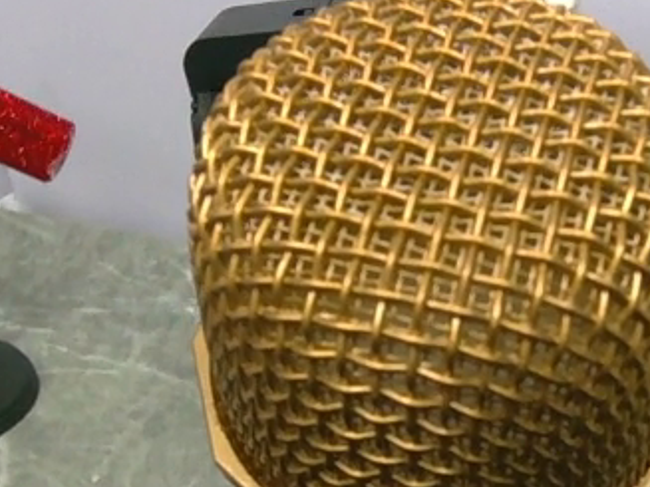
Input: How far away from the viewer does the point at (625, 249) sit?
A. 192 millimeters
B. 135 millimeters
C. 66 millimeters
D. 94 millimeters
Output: C.
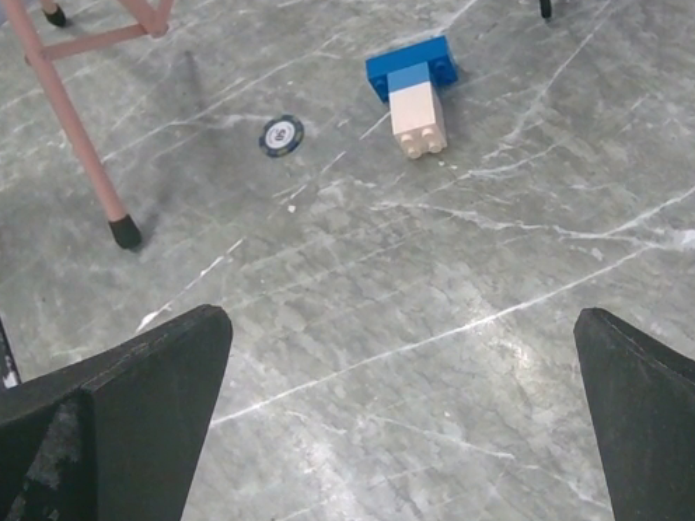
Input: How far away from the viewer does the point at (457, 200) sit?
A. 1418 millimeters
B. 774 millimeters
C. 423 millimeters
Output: C.
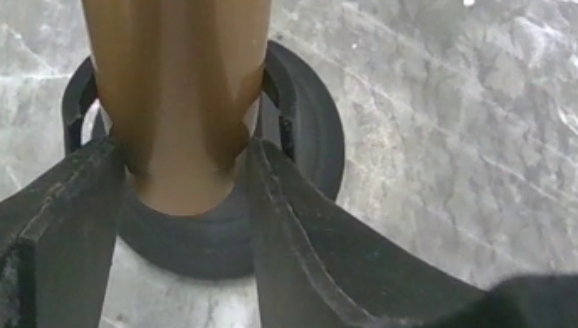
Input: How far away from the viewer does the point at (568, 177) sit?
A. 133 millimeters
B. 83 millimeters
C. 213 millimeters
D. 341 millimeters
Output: D.
